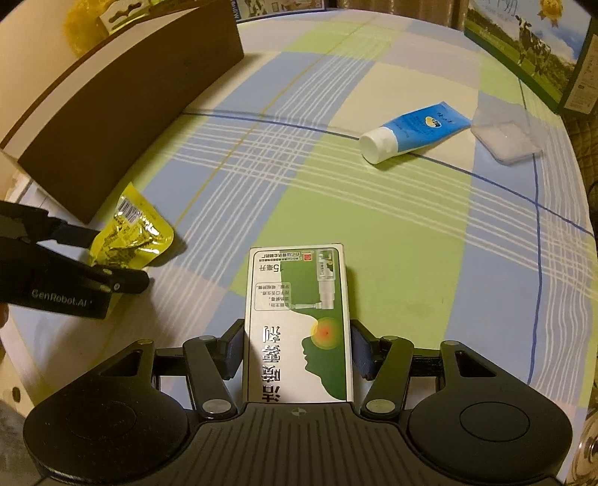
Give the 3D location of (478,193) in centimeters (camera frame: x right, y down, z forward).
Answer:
(15.1, -5.4, 19.7)

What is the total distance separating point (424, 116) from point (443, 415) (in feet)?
0.89

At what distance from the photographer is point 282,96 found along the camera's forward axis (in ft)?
0.92

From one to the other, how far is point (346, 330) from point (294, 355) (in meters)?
0.03

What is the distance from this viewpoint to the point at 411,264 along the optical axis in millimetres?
179

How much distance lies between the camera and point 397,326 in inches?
6.40

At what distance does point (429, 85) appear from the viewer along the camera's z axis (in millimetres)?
267

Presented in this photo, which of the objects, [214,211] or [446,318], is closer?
[446,318]

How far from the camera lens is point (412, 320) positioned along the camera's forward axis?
16.3cm

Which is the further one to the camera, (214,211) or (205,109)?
(205,109)

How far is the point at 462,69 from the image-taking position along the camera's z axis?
0.927 feet

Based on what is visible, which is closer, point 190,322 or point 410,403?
point 410,403

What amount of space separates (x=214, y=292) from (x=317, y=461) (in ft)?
0.52

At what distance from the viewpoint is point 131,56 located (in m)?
0.19

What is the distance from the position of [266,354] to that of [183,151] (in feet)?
0.78

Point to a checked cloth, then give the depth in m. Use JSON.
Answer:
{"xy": [373, 209], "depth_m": 0.201}

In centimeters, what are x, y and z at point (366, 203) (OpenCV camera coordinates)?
(5.0, -4.1, 20.5)

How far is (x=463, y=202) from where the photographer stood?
0.640ft

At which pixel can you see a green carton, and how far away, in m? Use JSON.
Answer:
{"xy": [299, 322], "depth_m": 0.123}
